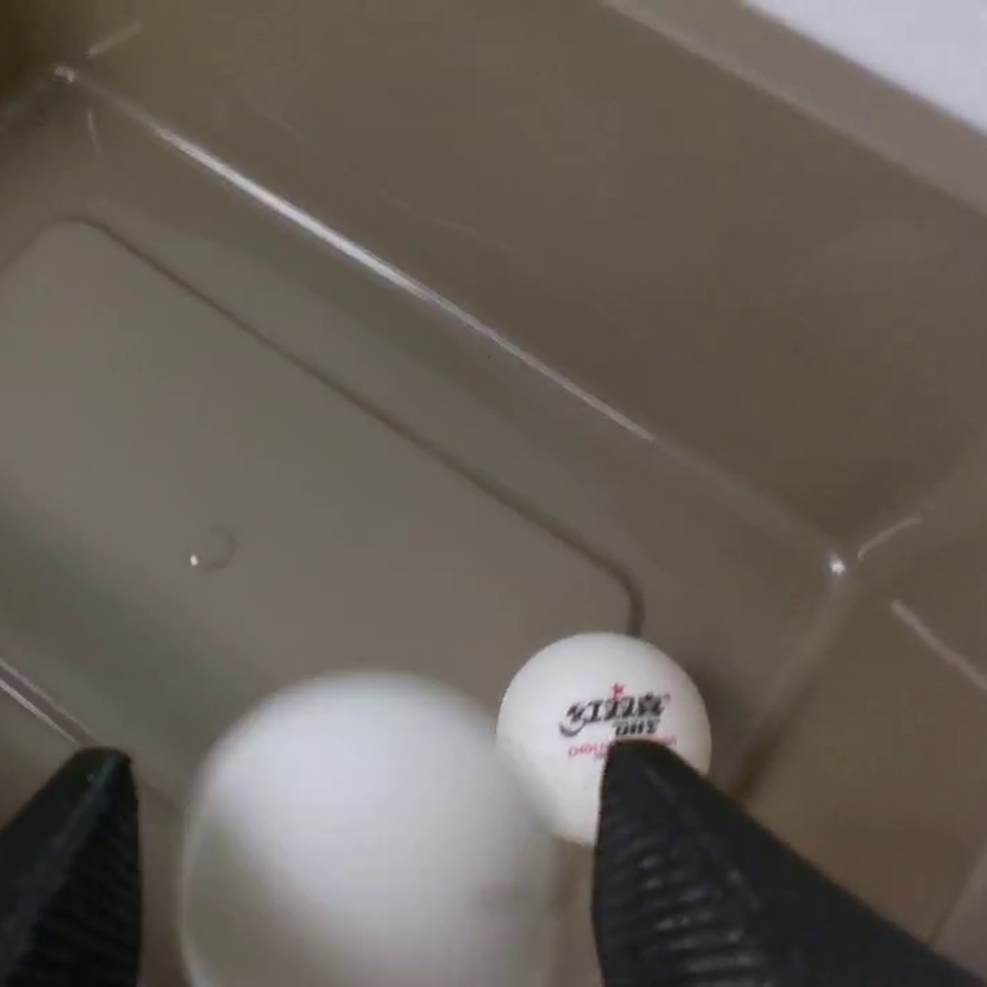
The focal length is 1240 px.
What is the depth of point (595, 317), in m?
0.28
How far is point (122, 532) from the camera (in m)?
0.28
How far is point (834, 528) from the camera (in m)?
0.28
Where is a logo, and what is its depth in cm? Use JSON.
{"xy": [632, 714], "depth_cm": 22.7}
